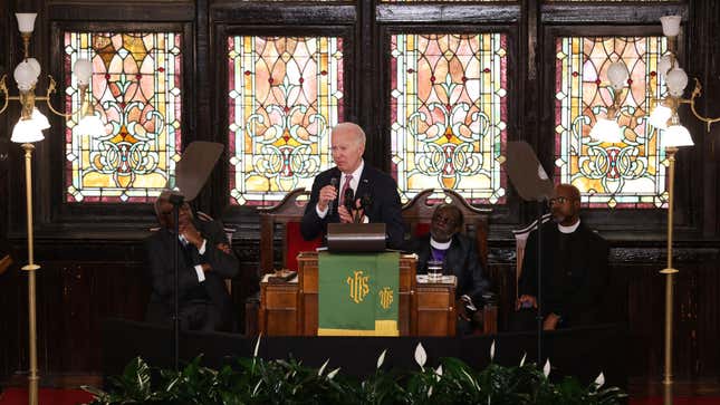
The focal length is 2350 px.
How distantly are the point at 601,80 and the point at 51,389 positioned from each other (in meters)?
4.09

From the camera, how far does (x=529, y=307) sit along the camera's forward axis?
1413cm

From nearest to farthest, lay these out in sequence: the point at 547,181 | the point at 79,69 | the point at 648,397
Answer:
the point at 547,181 < the point at 79,69 < the point at 648,397

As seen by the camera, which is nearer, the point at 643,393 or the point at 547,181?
the point at 547,181

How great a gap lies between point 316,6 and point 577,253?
250cm

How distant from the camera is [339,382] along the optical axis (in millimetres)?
8791

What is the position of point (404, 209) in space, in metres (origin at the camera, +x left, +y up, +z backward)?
(-0.28, -0.04, -14.54)

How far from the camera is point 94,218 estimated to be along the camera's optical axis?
15499 millimetres

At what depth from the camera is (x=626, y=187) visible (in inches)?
609

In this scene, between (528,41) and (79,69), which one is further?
(528,41)

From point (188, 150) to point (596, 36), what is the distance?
5837 millimetres

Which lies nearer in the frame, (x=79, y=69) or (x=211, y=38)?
(x=79, y=69)

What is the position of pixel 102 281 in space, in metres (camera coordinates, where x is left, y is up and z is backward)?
(1.67, -0.51, -15.19)

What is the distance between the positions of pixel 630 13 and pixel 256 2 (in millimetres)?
2433

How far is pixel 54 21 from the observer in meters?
15.3

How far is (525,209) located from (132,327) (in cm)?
516

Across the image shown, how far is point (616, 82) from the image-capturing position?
1259 cm

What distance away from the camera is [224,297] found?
14.0m

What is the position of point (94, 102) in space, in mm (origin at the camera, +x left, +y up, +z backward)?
(1750, 662, -15460)

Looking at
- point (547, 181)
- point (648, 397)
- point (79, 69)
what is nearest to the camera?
point (547, 181)

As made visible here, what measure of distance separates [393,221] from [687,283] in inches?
109

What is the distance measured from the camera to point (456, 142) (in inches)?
608

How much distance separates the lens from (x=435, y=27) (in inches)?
603
